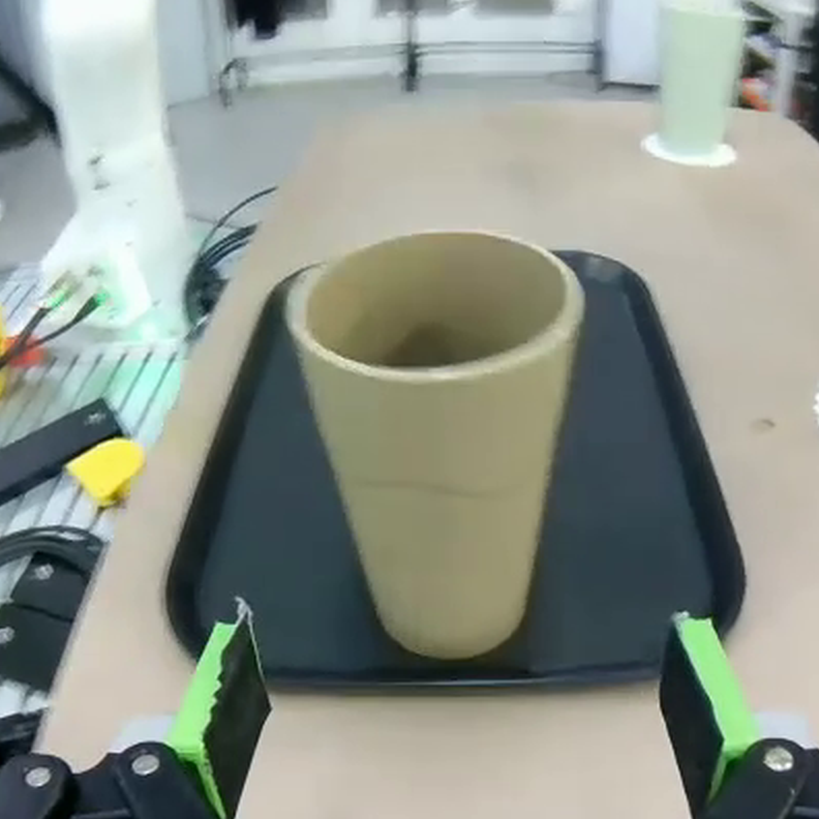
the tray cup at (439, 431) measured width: 76 millimetres
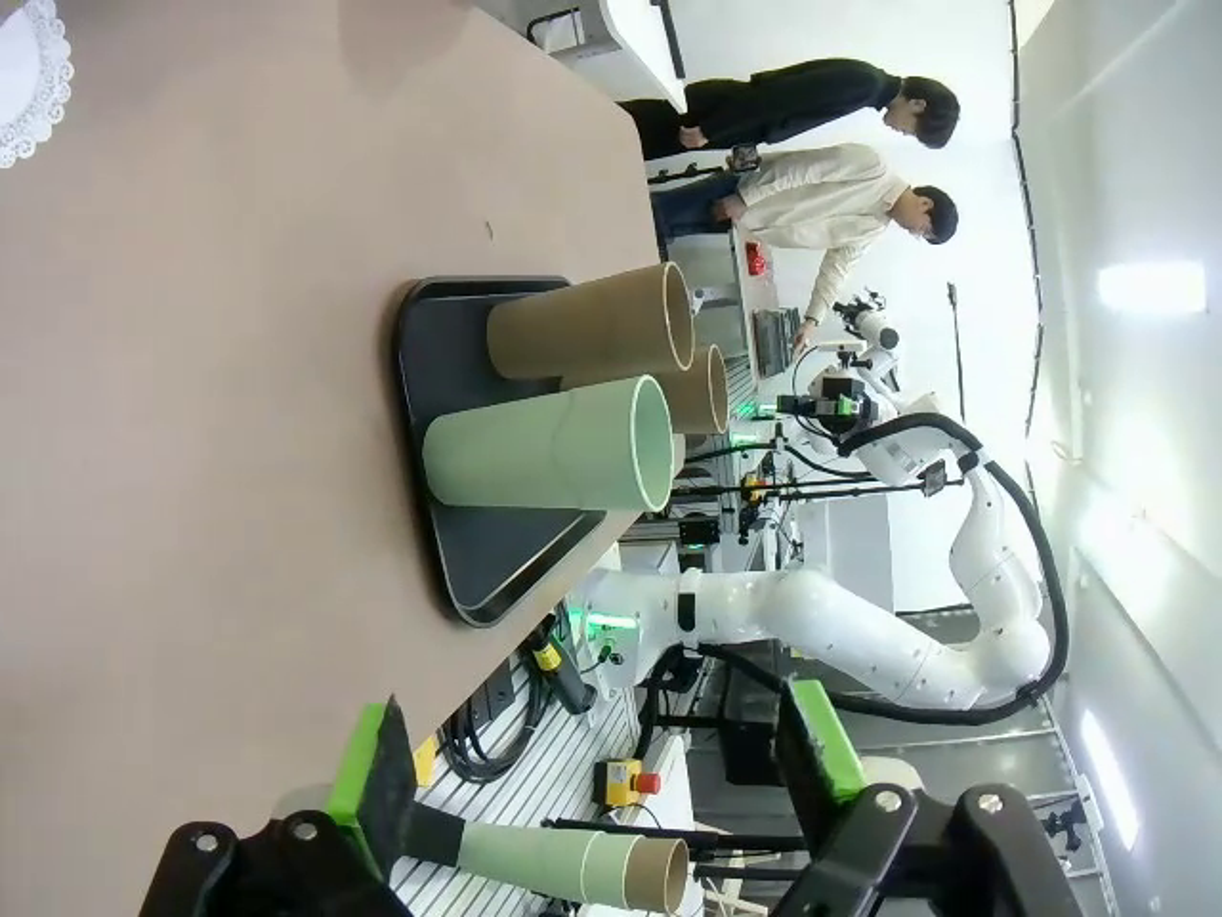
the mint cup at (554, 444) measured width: 73 millimetres
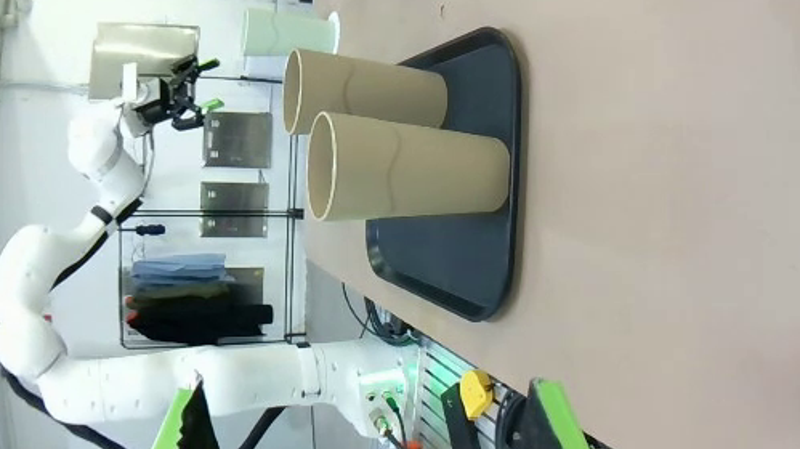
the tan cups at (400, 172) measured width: 72 millimetres
